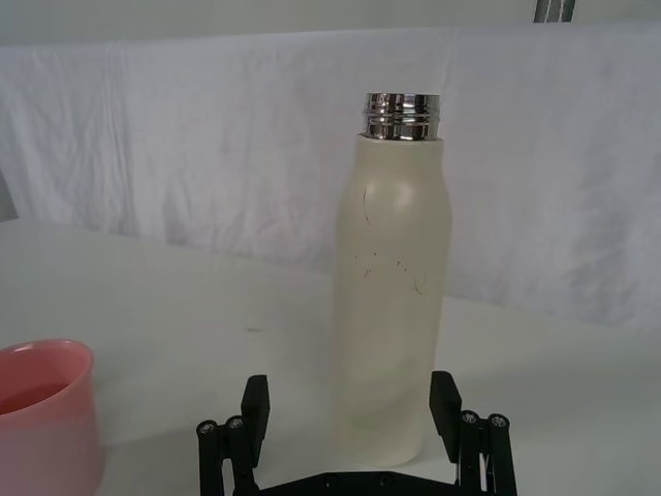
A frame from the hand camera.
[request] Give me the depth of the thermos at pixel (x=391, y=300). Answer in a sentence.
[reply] Looking through the camera, the thermos at pixel (x=391, y=300) is about 21.3cm away.
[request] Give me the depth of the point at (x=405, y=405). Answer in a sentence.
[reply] Looking through the camera, the point at (x=405, y=405) is about 23.7cm away.
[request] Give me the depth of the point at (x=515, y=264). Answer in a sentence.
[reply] Looking through the camera, the point at (x=515, y=264) is about 52.2cm away.
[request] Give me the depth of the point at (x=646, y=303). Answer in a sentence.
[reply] Looking through the camera, the point at (x=646, y=303) is about 48.7cm away.
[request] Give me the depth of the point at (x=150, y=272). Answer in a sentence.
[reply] Looking through the camera, the point at (x=150, y=272) is about 54.3cm away.
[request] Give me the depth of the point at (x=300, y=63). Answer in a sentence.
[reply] Looking through the camera, the point at (x=300, y=63) is about 53.4cm away.
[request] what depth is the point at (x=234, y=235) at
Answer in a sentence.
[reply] In this image, the depth of the point at (x=234, y=235) is roughly 65.9cm.
